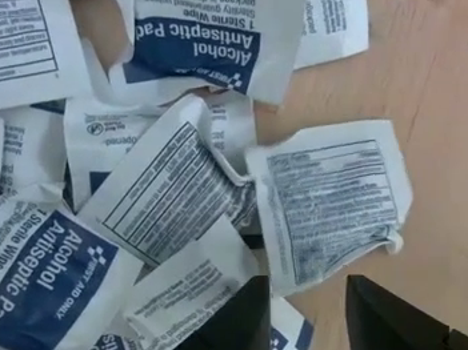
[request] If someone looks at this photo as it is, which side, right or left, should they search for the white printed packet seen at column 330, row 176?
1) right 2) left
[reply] 1)
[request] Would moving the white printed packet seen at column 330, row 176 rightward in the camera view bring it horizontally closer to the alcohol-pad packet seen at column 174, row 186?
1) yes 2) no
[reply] 2)
